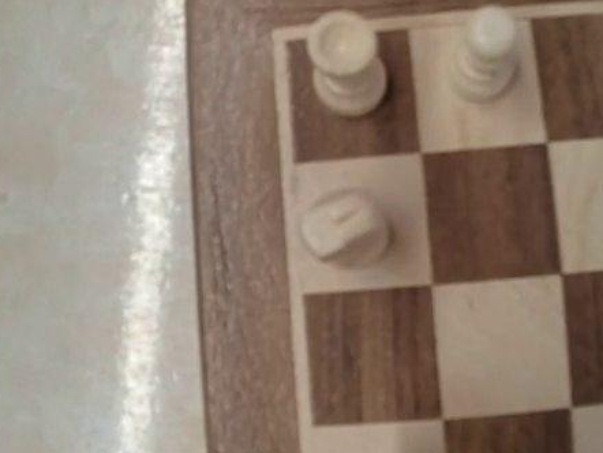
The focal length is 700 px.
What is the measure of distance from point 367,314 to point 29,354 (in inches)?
4.00

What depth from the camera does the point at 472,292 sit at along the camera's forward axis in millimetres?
155

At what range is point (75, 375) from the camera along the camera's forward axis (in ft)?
0.627

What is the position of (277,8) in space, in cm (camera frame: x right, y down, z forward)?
(-0.6, -5.4, 16.7)

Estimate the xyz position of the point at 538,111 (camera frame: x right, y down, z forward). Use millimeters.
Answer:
(55, -27, 157)

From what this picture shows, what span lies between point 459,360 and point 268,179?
0.061 metres

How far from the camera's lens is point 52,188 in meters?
0.196

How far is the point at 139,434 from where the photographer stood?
7.38 inches

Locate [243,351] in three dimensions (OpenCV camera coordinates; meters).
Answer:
(-0.014, 0.029, 0.161)

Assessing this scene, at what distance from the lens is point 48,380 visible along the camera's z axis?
192 mm

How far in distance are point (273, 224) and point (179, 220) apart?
0.039 m

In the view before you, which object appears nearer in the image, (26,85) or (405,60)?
(405,60)

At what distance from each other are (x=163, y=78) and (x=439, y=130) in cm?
8.3

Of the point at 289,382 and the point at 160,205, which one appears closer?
the point at 289,382

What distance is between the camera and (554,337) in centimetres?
15.2

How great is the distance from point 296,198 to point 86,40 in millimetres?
88

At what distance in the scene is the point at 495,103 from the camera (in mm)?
158

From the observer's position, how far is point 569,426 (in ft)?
0.493

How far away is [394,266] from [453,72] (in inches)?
1.83

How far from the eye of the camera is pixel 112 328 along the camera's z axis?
0.191 metres

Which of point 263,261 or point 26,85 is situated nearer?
point 263,261
